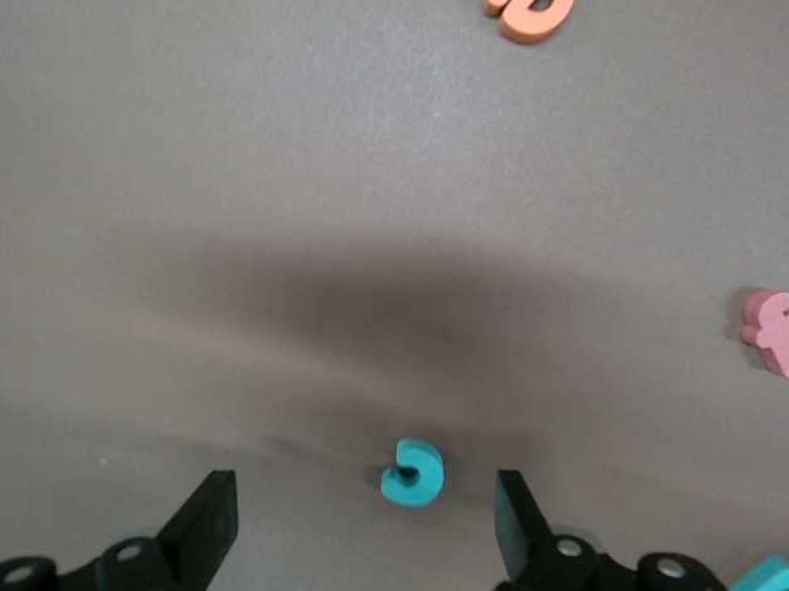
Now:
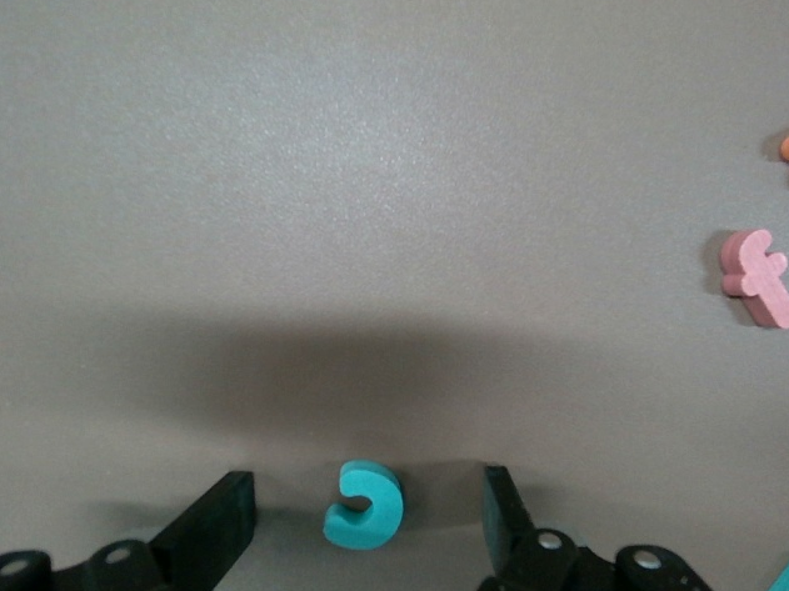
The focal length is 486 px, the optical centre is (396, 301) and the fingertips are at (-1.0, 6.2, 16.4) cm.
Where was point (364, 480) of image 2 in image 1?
[415, 456]
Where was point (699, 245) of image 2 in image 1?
[726, 296]
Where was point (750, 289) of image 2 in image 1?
[764, 342]
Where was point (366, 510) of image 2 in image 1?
[415, 476]
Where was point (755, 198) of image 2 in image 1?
[787, 261]
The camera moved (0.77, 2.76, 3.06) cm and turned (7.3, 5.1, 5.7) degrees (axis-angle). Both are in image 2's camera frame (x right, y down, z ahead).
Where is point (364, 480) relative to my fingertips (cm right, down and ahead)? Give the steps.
Match in image 1: (415, 456)
Lens distortion: small
Without the rotation = (415, 456) rotated by (-7.3, -5.1, -5.7) degrees = (391, 527)
Disparity in y = 527 - 480 = 47 px
Pixels from centre = 527 - 301 = 226 px
Depth = (focal length * move down - pixels from centre * move ahead) / disparity = (486 * 2.76 - 226 * 3.06) / 47 = (1341.36 - 691.56) / 47 = 649.8 / 47 = 13.8 cm
Right of the camera = (x - centre x) * depth / focal length = (364 - 396) * 13.8 / 486 = -0.9 cm
Down from the camera = (y - centre y) * depth / focal length = (480 - 301) * 13.8 / 486 = 5.1 cm
Offset = (right, down, depth) - fingertips = (-0.9, 5.1, 13.8) - (-1.0, 6.2, 16.4) = (0.1, -1.1, -2.6) cm
Between the fingers? maybe
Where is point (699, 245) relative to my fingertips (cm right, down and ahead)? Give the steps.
Match in image 1: (726, 296)
Lens distortion: small
Without the rotation = (726, 296) rotated by (-7.3, -5.1, -5.7) degrees = (668, 328)
Disparity in y = 328 - 245 = 83 px
Pixels from centre = 328 - 301 = 27 px
Depth = (focal length * move down - pixels from centre * move ahead) / disparity = (486 * 2.76 - 27 * 3.06) / 83 = (1341.36 - 82.62) / 83 = 1258.74 / 83 = 15.2 cm
Right of the camera = (x - centre x) * depth / focal length = (699 - 396) * 15.2 / 486 = 9.5 cm
Down from the camera = (y - centre y) * depth / focal length = (245 - 301) * 15.2 / 486 = -1.8 cm
Offset = (right, down, depth) - fingertips = (9.5, -1.8, 15.2) - (-1.0, 6.2, 16.4) = (10.5, -8.0, -1.2) cm
Between the fingers? no
